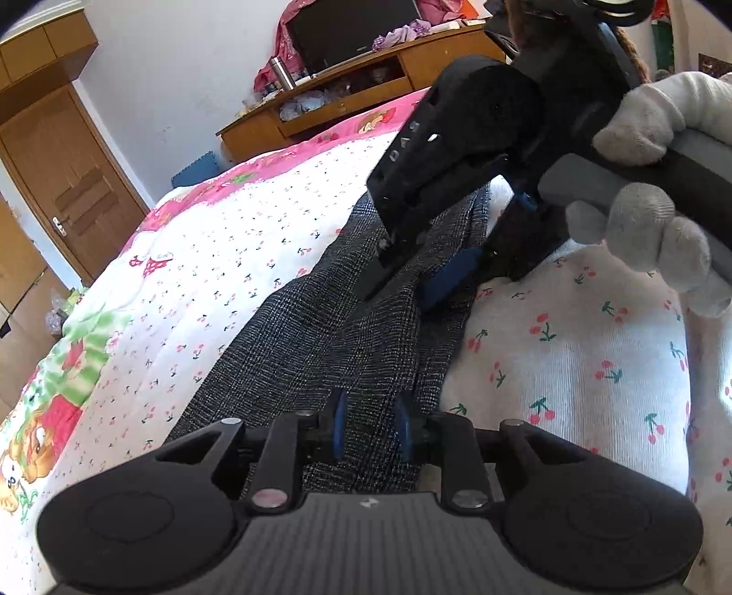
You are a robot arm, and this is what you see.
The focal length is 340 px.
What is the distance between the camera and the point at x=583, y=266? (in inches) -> 6.5 in.
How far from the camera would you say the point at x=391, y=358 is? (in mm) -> 178 mm.
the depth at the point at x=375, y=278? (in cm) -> 18.5 cm.
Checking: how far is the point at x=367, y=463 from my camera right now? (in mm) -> 146 mm.
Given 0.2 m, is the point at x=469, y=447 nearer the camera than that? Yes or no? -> Yes.
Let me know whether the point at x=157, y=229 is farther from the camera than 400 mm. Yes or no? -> Yes.
